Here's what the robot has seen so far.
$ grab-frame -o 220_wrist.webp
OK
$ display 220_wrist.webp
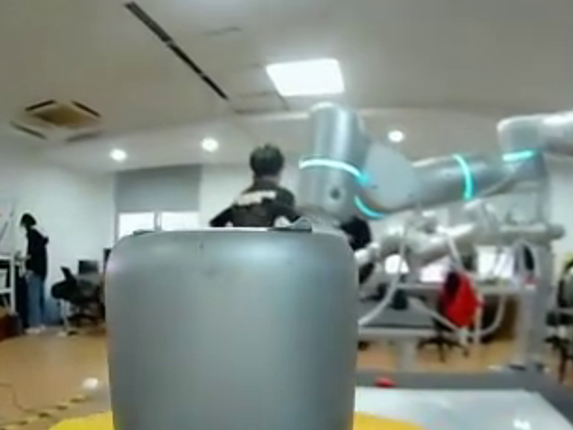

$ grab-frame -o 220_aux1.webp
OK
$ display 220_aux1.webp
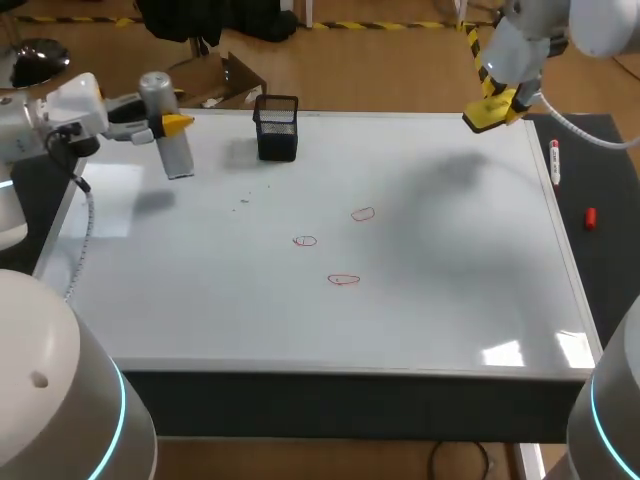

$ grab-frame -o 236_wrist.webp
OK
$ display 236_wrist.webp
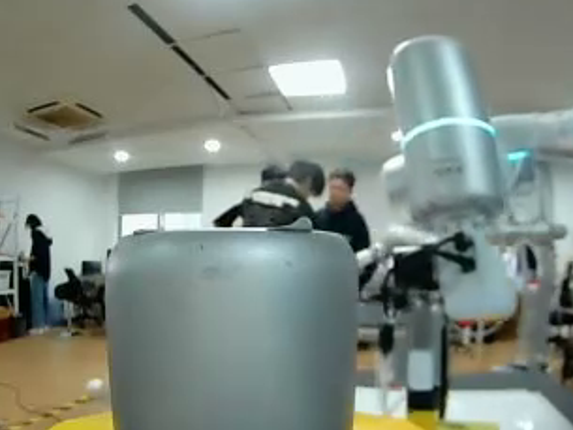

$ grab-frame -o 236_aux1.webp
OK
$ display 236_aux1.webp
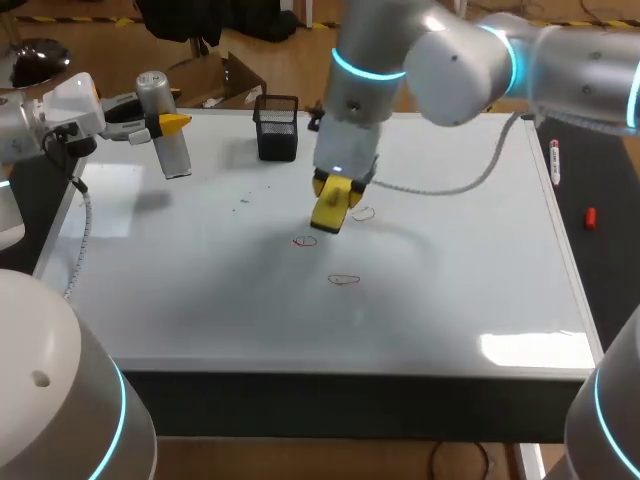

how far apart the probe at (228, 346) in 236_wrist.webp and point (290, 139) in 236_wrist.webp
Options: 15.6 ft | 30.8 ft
15.6 ft
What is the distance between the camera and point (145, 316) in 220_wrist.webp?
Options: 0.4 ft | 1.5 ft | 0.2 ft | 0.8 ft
0.2 ft
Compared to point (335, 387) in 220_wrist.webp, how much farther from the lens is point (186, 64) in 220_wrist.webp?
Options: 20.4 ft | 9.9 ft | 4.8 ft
9.9 ft
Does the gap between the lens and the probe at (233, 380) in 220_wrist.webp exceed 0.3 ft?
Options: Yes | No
No
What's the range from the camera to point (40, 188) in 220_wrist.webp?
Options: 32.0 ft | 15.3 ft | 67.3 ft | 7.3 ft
15.3 ft
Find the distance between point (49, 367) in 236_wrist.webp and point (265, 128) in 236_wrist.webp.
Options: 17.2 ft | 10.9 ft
10.9 ft
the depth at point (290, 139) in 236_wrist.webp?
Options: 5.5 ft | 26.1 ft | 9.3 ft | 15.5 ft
15.5 ft
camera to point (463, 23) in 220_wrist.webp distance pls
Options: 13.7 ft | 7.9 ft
7.9 ft
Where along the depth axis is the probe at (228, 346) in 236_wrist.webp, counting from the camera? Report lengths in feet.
0.2 ft.
